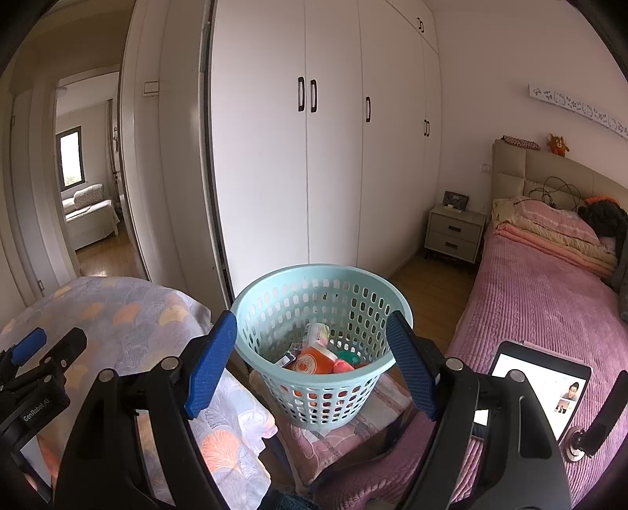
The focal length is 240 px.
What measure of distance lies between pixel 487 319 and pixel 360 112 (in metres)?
0.914

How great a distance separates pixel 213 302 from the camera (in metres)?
0.838

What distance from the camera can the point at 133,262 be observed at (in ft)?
6.703

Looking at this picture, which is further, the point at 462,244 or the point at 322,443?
the point at 462,244

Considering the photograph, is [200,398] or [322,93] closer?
[200,398]

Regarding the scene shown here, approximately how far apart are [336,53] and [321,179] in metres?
0.526

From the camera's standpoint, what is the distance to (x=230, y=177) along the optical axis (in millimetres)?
575

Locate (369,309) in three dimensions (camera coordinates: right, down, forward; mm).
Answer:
(101, 100, 423)

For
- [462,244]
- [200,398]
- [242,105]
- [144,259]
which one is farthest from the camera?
[462,244]

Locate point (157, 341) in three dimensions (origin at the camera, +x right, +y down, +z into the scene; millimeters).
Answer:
(-198, 110, 244)

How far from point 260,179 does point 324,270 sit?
0.365 m

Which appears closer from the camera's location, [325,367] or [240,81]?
[325,367]

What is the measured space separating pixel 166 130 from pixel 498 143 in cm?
208.9

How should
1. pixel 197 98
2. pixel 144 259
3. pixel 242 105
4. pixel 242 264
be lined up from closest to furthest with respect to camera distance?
pixel 197 98
pixel 242 105
pixel 242 264
pixel 144 259

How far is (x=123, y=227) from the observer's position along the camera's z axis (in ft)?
9.505

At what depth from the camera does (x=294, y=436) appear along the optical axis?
362mm

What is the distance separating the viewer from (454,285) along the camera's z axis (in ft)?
5.042

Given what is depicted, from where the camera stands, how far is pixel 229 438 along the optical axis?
17.2 cm

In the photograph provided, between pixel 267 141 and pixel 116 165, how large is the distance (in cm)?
270.8

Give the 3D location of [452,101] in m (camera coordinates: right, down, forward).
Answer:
(1.207, -1.336, 1.527)

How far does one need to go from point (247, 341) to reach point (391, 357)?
0.207 metres

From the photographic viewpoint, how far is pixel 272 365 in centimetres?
24.3

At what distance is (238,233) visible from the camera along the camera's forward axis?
64.8 centimetres
